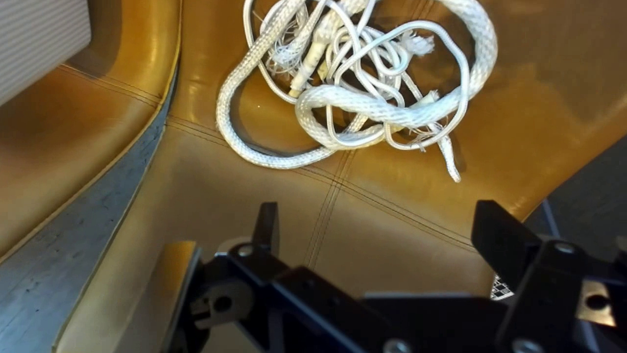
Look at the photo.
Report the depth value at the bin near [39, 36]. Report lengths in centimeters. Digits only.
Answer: 33.3
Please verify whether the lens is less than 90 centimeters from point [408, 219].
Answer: yes
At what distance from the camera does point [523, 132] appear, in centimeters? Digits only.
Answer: 34.6
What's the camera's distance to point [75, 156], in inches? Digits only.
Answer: 13.6
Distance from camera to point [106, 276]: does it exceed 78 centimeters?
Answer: no
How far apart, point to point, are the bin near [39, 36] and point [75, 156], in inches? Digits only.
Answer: 4.5
